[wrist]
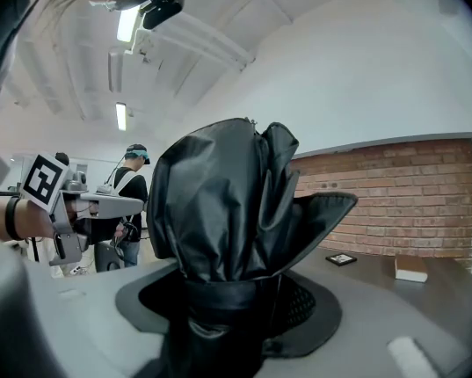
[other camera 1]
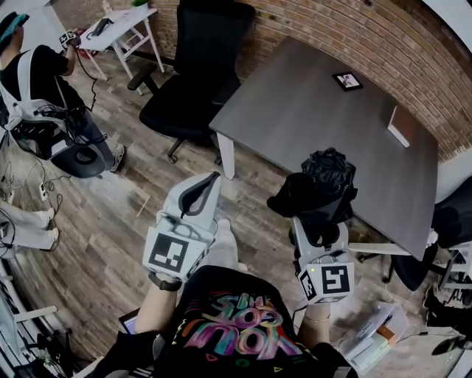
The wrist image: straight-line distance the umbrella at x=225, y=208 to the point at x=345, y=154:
102.8 cm.
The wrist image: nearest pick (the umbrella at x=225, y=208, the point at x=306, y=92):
The umbrella at x=225, y=208.
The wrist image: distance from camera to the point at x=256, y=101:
117.7 cm.
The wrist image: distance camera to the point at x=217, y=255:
7.4 cm.
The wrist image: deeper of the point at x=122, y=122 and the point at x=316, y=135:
The point at x=122, y=122.
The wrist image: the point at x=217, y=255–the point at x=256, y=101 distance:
144.3 cm.
